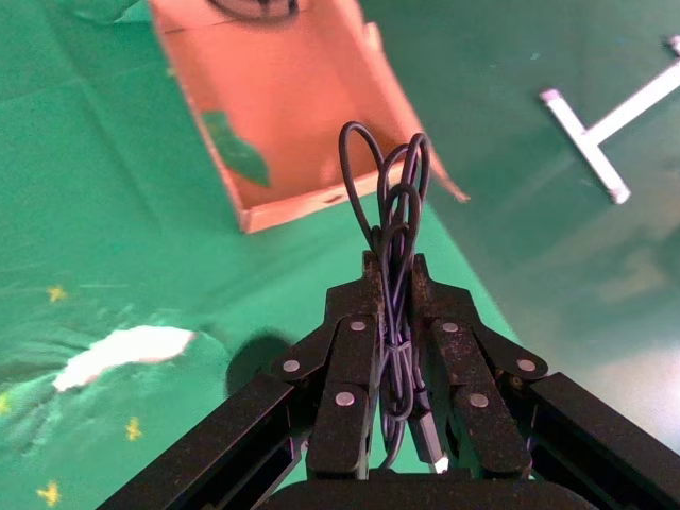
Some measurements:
pixel x=40, y=252 distance from viewpoint - 15.3 in
distance camera to pixel x=233, y=176 - 17.8 in
distance camera to pixel x=624, y=69 - 67.7 in
